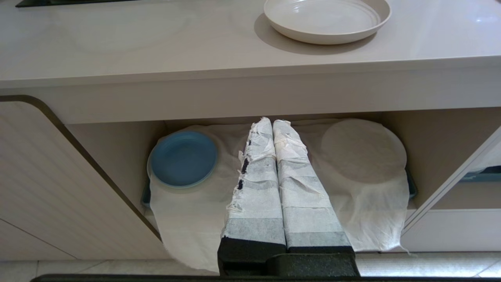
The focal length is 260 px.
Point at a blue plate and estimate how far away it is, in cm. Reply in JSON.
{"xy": [183, 157], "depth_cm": 79.4}
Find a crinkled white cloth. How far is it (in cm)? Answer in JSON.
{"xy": [195, 212], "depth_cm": 71.0}
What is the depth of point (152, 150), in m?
0.770
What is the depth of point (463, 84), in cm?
38.4
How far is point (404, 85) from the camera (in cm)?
38.1
